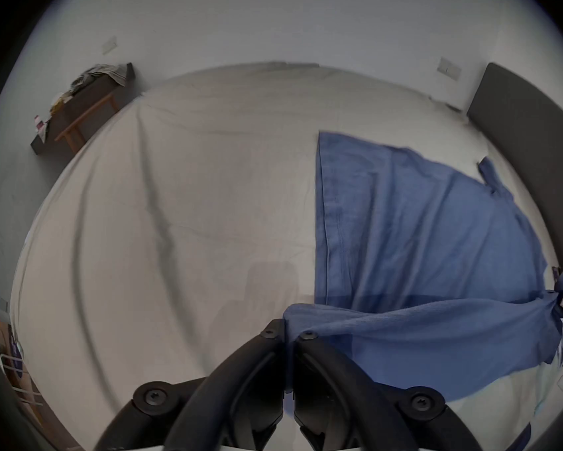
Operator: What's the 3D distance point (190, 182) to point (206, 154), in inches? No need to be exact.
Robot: 3 in
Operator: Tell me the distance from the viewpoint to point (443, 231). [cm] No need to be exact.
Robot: 20 cm
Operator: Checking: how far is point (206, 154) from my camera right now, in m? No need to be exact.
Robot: 0.31 m
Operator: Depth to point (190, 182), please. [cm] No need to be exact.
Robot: 27 cm
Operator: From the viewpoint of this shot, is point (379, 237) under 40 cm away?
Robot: yep
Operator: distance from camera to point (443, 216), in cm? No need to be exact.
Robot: 22 cm
